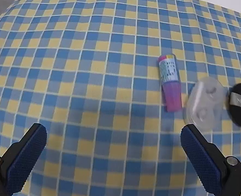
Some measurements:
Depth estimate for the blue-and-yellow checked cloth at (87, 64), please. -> roughly 16.7 centimetres
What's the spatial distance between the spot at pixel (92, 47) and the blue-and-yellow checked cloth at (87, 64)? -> roughly 2.2 centimetres
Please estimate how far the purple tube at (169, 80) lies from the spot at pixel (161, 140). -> roughly 5.7 centimetres
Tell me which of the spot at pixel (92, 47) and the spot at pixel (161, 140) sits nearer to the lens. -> the spot at pixel (161, 140)
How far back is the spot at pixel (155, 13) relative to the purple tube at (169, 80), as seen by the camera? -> roughly 4.0 centimetres
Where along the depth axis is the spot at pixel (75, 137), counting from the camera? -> roughly 14.4 centimetres
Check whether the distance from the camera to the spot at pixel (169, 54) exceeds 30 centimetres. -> no
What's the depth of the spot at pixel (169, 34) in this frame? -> roughly 18.3 centimetres
